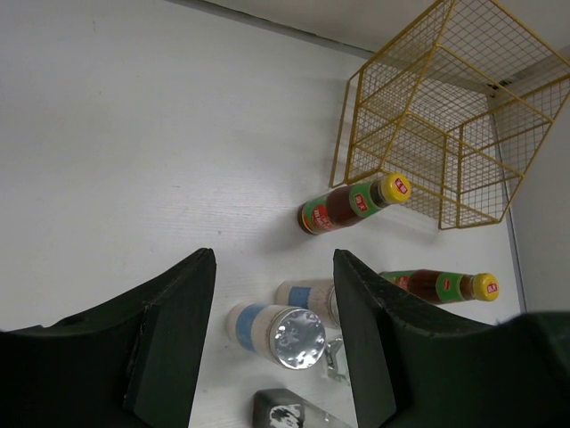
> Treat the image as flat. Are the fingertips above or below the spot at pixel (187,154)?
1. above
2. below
2
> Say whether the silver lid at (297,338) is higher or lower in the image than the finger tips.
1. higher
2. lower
2
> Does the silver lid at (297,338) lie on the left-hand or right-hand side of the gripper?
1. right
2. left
1
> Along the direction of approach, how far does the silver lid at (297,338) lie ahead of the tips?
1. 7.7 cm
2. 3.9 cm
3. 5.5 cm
2
